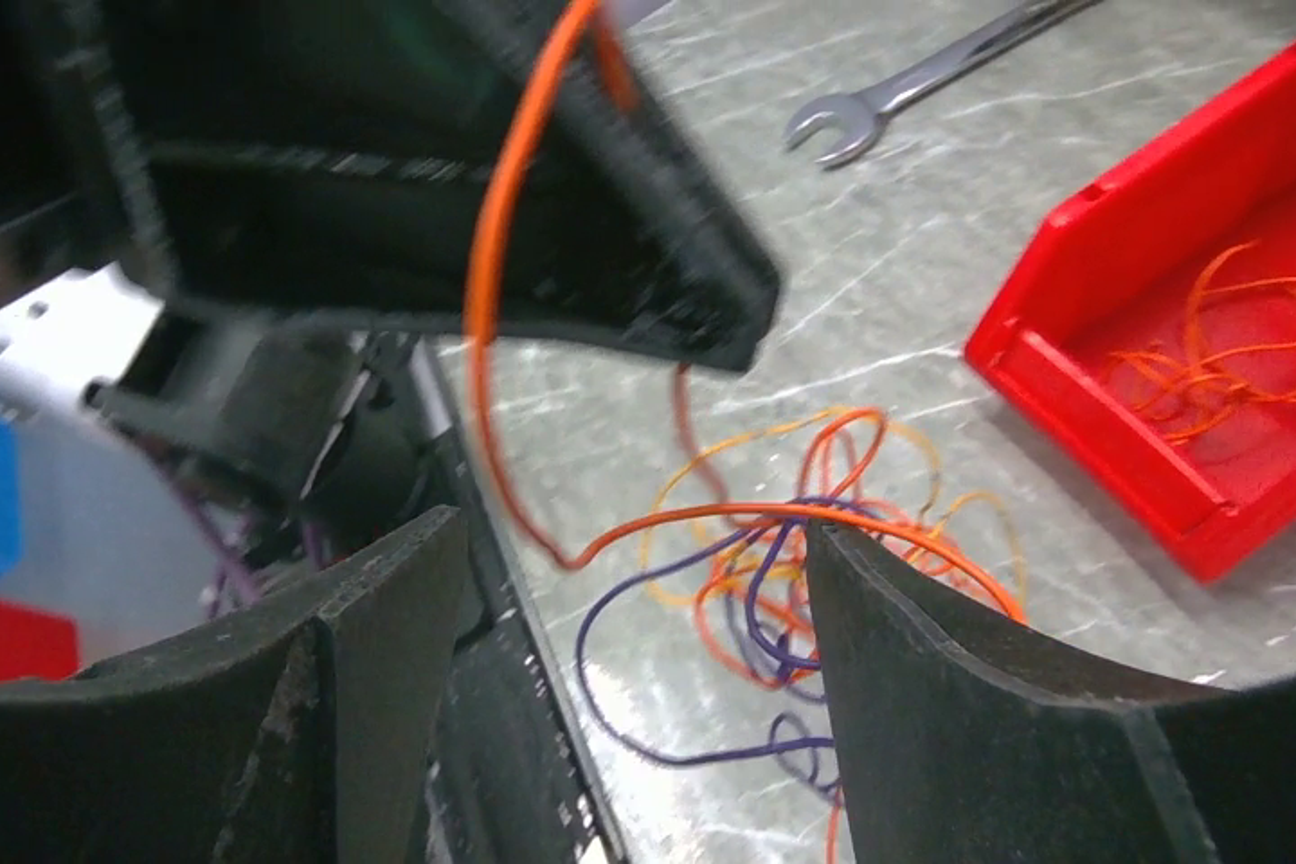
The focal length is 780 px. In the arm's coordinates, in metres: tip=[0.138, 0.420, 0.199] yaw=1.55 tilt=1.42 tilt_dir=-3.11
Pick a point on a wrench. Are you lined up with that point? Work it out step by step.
Wrench: pixel (857, 112)
Spot straight below the gripper: (811, 710)
Error right in the image ≈ 0.058 m
Error up in the image ≈ 0.305 m
Image right, in the arm's axes = (cos(yaw), sin(yaw)) = (cos(1.55), sin(1.55)) = (0.021, 1.000)
Image up, in the arm's axes = (-sin(yaw), cos(yaw)) = (-1.000, 0.021)
Move = error right × image right + error up × image up = 0.058 × (0.021, 1.000) + 0.305 × (-1.000, 0.021) = (-0.304, 0.064) m
Target = tip + move = (0.138, 0.420) + (-0.304, 0.064) = (-0.166, 0.484) m
Distance to move = √((-0.304)² + 0.064²) = 0.311 m
Lined up (within 0.02 m)? 0.311 ≥ 0.02, so no
